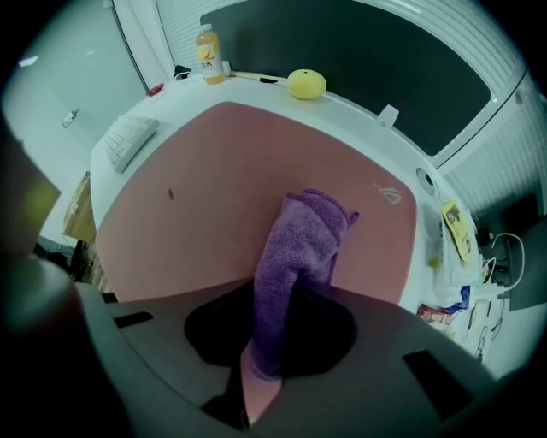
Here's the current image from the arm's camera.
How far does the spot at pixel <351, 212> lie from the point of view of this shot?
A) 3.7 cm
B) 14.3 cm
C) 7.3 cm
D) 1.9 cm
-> B
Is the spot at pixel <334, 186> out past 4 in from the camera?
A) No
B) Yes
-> B
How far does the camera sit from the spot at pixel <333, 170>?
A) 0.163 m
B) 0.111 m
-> A
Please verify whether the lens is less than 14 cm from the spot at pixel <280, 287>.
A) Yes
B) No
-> A
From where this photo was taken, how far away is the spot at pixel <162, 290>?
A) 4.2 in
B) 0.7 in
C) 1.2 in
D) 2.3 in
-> A
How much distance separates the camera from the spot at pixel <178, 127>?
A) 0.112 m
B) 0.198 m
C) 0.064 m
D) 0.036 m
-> B
